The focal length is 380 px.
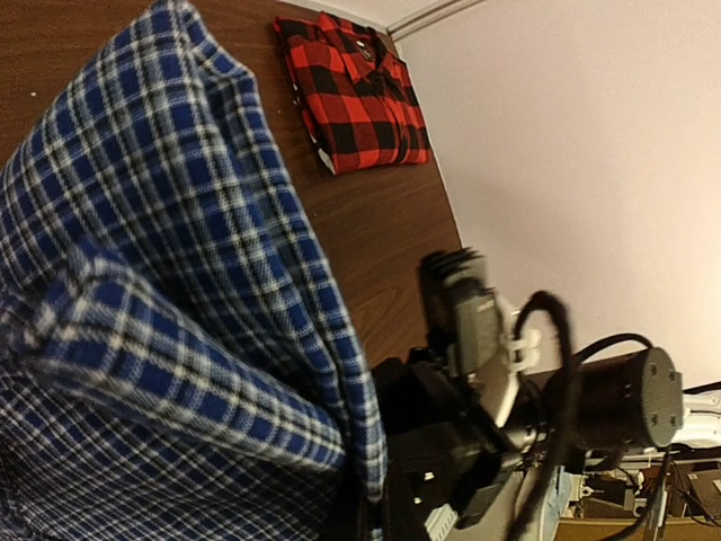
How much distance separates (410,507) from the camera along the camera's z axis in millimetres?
68

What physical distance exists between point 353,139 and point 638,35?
0.540 meters

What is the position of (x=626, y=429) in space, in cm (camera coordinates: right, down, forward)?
(13.0, 7.5, 15.1)

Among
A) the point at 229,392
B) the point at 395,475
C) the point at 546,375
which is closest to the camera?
the point at 229,392

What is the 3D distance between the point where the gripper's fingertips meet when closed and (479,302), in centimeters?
7.9

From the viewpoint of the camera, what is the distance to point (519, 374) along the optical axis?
16.2 cm

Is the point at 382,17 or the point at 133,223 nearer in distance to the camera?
the point at 133,223

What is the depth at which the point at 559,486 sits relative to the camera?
2.738 feet

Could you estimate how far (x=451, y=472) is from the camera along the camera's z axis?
15.7 cm

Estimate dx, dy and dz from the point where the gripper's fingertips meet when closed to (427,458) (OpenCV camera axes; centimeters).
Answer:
(2.4, 2.3, 5.9)

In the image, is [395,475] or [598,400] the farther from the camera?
[598,400]

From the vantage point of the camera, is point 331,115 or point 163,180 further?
point 331,115

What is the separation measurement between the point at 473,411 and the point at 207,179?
162 millimetres

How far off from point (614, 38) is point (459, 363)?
2.194 feet

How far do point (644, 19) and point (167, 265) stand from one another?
2.495 feet

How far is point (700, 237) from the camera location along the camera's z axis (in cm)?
48.9

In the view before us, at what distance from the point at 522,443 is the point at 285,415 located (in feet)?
0.582

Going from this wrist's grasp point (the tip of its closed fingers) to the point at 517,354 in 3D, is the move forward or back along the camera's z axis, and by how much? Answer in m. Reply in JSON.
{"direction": "forward", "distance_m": 0.067}

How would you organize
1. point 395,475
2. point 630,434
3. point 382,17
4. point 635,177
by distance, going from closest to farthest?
point 395,475
point 630,434
point 635,177
point 382,17

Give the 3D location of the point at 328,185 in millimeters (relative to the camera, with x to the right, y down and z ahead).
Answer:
(-48, -111, 424)

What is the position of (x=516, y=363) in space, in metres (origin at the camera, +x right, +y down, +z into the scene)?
(0.066, 0.036, 0.159)

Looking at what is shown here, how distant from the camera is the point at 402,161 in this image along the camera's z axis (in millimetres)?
521

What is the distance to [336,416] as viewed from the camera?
7.6cm

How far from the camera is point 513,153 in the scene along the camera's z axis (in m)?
0.644

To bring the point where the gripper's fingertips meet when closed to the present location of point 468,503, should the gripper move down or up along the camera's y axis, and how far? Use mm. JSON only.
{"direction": "down", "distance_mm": 55}

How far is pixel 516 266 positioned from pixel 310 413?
711 mm

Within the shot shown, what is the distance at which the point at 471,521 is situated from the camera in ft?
0.554
